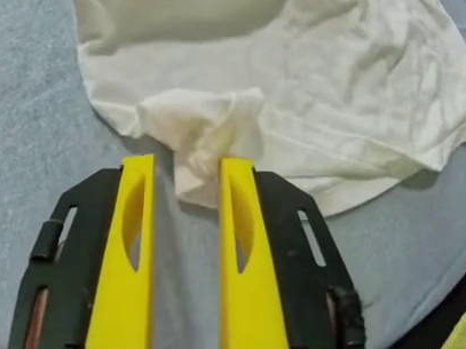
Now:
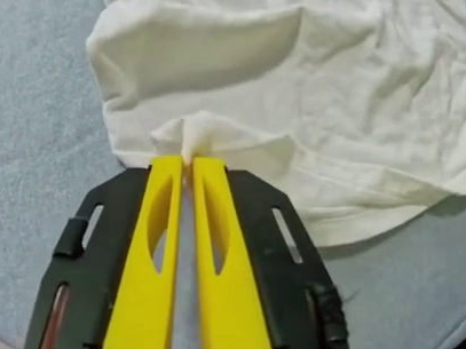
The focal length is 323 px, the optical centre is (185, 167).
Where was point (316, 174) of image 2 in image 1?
[303, 142]
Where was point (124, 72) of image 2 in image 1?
[106, 11]
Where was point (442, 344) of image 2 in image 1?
[413, 315]
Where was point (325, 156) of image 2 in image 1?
[310, 122]
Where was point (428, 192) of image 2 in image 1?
[403, 165]
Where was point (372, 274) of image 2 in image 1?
[352, 243]
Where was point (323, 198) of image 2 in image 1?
[310, 167]
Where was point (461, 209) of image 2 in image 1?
[429, 185]
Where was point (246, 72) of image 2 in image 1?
[234, 28]
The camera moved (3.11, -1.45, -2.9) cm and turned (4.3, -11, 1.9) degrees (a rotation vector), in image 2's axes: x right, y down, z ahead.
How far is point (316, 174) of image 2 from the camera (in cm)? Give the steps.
Same point in image 1: (303, 142)
Lens distortion: too large to triangulate
Estimated depth ≈ 26.2 cm
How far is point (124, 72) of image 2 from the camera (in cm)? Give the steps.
Same point in image 1: (106, 11)
Lens distortion: too large to triangulate
Estimated depth ≈ 24.0 cm
